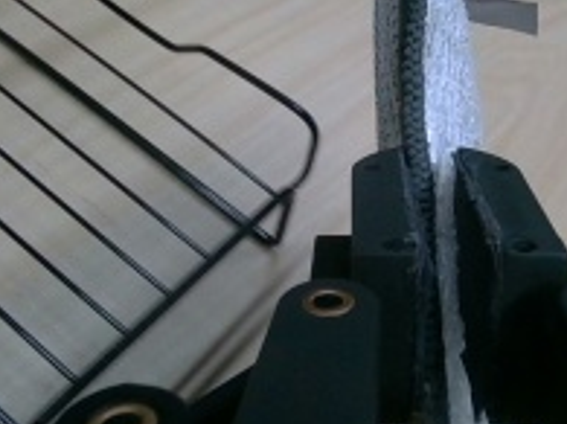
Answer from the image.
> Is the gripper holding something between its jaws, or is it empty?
Holding something
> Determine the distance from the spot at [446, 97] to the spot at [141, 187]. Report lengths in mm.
174 mm
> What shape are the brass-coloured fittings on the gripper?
Round, like rings
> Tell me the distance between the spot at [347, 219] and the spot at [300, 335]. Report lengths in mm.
208 mm
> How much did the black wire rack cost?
Can't tell from the photo
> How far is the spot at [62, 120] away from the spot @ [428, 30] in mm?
203 mm
